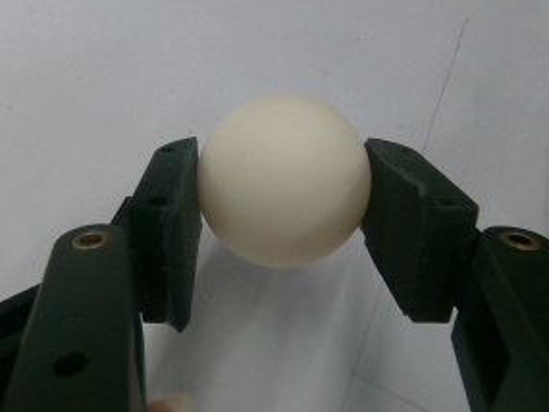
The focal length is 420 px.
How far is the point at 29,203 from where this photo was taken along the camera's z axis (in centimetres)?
12.2

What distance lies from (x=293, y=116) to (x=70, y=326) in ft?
0.169

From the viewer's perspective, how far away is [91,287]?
0.060 m

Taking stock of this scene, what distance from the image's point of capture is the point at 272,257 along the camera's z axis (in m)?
0.084

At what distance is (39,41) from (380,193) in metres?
0.143

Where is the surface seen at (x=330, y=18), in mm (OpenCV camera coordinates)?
(26, -88, 199)

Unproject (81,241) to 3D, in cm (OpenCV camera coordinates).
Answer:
(-3.4, 0.6, 7.2)

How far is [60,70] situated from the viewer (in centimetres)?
15.0

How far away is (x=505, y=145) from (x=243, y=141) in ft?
0.479

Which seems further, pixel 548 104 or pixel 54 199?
pixel 548 104

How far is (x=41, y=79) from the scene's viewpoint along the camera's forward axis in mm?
146

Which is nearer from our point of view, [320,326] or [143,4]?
[320,326]

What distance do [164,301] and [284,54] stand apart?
133mm

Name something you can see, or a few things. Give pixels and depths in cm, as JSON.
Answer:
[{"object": "cream-white ball", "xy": [284, 181], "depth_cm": 7.5}]

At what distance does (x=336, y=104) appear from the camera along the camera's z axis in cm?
17.0

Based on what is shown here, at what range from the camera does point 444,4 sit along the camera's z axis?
224 millimetres

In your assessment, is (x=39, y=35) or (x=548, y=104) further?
(x=548, y=104)

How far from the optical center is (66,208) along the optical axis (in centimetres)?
12.4
